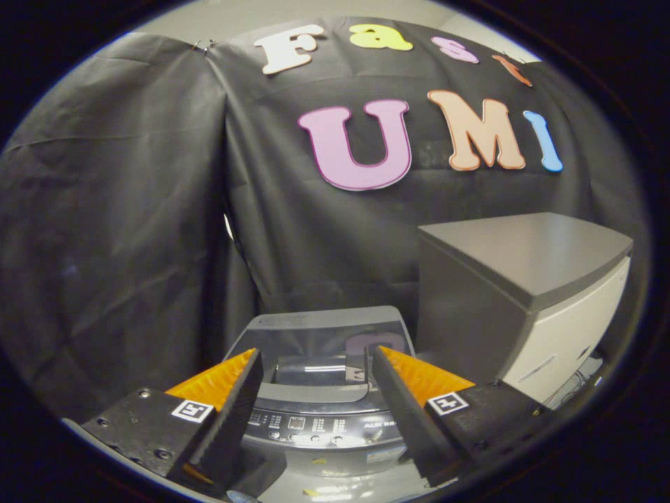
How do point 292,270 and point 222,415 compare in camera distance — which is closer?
point 222,415

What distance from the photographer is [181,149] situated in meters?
0.39

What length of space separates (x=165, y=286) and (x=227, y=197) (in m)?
0.30

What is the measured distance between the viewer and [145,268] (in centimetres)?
31.4

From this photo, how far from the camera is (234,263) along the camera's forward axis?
0.56 m

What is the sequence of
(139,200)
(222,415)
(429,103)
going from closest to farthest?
(222,415) < (139,200) < (429,103)

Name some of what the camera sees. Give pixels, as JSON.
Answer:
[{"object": "small grey top-loading washing machine", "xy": [319, 411]}]

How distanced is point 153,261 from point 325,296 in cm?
40.1

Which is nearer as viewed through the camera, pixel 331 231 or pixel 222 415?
pixel 222 415

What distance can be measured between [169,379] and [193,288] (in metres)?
0.25

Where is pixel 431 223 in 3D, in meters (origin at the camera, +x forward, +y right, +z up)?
(0.485, 0.220, 0.075)

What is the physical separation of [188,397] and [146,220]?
41.3cm

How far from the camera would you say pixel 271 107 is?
44.9 cm

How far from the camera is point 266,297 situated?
57.8 centimetres

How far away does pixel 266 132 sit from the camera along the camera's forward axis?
1.565 ft

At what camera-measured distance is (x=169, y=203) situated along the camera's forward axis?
0.38 meters

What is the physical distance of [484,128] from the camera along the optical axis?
392 mm

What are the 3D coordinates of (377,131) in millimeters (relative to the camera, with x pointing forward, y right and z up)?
(440, 98, 307)
